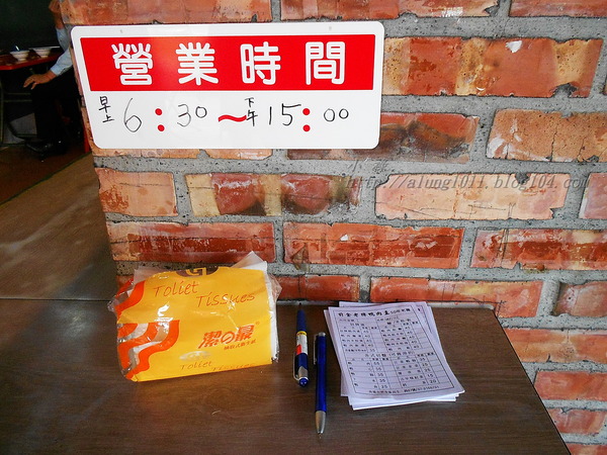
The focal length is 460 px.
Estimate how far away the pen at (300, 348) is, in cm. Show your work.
Edge pixels: (299, 309), (301, 387)
Actual span across the view ≈ 8.7 cm
Apparent span = √((301 - 299)² + (387 - 309)²) = 78 px
Distance = focal length × actual span / apparent span = 460 × 8.7 / 78 = 51.3 cm
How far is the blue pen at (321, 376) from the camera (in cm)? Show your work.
Edge pixels: (320, 332), (320, 434)
Actual span across the view ≈ 10.2 cm
Apparent span = 434 - 332 = 102 px
Distance = focal length × actual span / apparent span = 460 × 10.2 / 102 = 46.0 cm
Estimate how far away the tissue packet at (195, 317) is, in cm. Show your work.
Edge pixels: (116, 331), (275, 306)
Actual span across the view ≈ 17.2 cm
Apparent span = √((275 - 116)² + (331 - 306)²) = 161 px
Distance = focal length × actual span / apparent span = 460 × 17.2 / 161 = 49.1 cm
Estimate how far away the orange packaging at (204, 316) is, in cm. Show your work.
Edge pixels: (116, 329), (276, 304)
Actual span across the view ≈ 17.3 cm
Apparent span = √((276 - 116)² + (329 - 304)²) = 162 px
Distance = focal length × actual span / apparent span = 460 × 17.3 / 162 = 49.1 cm
